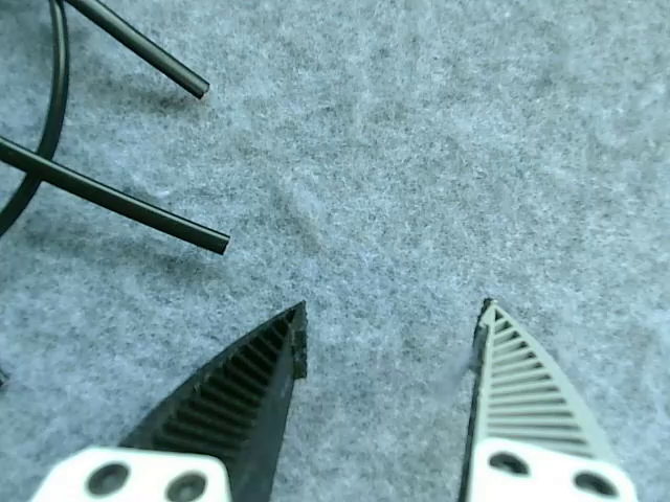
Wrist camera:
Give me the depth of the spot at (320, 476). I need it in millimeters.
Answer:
129 millimeters.
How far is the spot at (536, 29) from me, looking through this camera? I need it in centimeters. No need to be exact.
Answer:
14 centimeters.
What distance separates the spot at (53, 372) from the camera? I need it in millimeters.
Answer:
123 millimeters.
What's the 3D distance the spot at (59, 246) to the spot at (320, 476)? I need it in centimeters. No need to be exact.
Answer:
9 centimeters.
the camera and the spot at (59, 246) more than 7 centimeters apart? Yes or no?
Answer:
Yes.
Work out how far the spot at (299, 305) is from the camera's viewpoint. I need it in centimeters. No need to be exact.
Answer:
12 centimeters.
